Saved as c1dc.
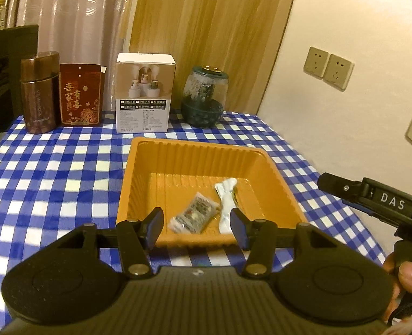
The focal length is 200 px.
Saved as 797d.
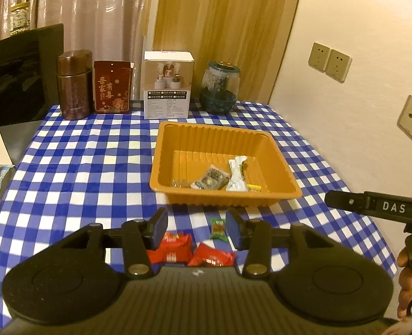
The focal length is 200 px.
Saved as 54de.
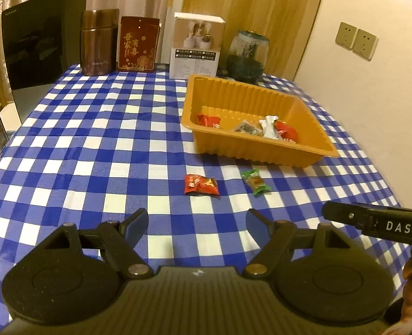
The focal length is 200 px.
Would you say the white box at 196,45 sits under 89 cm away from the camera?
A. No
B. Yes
B
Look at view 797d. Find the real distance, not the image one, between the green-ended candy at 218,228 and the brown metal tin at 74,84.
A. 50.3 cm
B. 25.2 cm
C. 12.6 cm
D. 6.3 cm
A
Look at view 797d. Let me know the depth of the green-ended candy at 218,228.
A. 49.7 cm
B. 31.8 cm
B
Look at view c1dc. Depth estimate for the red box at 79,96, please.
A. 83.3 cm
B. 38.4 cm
B
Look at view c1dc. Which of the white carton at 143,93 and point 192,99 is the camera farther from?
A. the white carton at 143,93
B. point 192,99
B
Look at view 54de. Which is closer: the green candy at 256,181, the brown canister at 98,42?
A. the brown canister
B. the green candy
B
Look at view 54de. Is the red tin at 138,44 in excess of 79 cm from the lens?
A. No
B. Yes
A
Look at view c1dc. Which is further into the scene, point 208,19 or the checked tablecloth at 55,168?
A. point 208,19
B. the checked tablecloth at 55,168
A
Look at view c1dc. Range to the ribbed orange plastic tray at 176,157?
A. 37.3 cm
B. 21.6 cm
A
